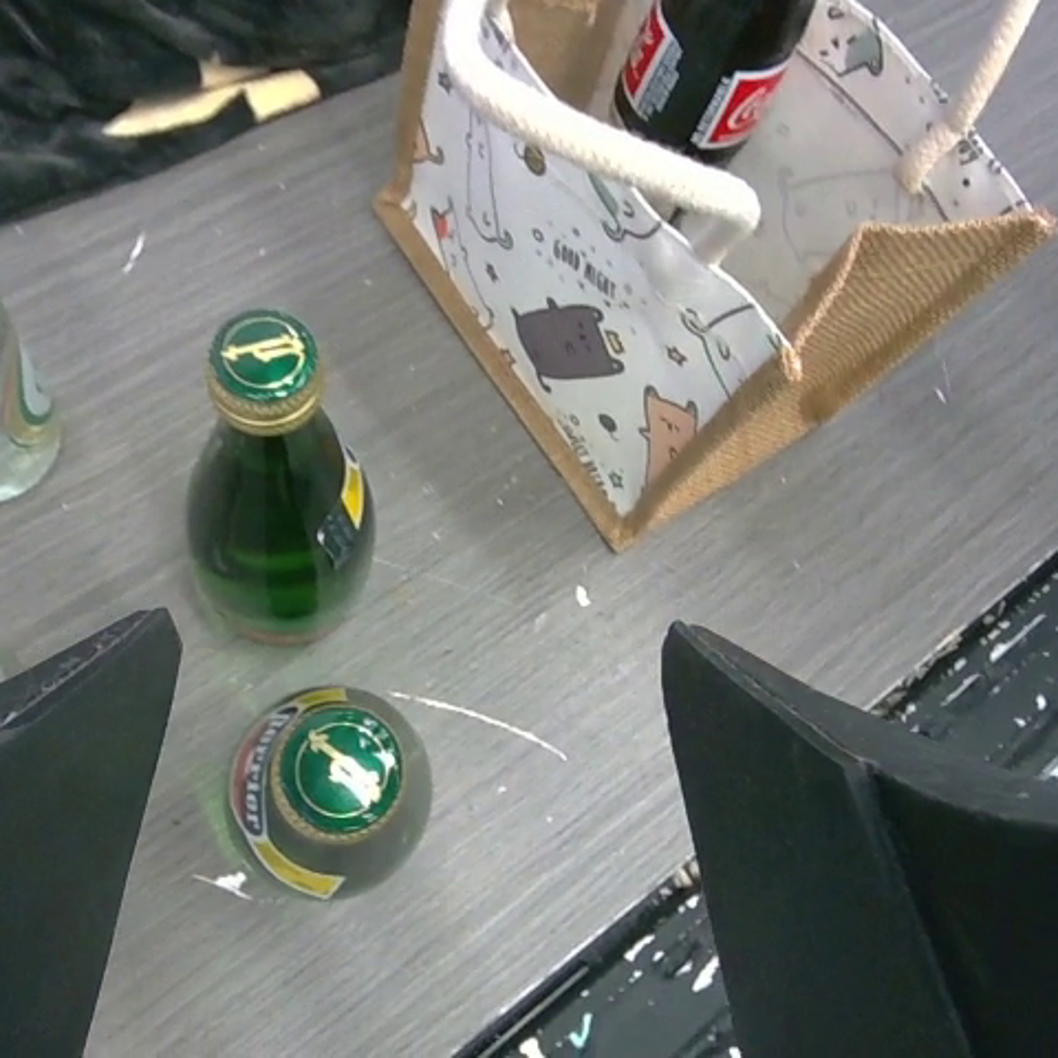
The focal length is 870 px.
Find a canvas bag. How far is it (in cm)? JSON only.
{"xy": [662, 364], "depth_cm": 32.1}
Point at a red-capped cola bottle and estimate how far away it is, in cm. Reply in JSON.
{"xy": [706, 65], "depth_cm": 31.4}
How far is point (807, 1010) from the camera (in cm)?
9.3
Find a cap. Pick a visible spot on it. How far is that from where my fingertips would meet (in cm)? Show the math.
Where the fingertips would meet: pixel (417, 631), depth ≈ 14.9 cm
Cap: pixel (265, 364), depth ≈ 20.0 cm
Forward = object depth − fingertip depth = 20.0 − 14.9 = 5.1 cm
Right of the fingertips ≈ -3.6 cm
Down from the fingertips ≈ -5.6 cm
Total distance = √(forward² + right² + down²) = √(5.1² + (-3.6)² + (-5.6)²) = 8.4 cm
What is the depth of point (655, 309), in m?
0.30
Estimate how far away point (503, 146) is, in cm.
32.2
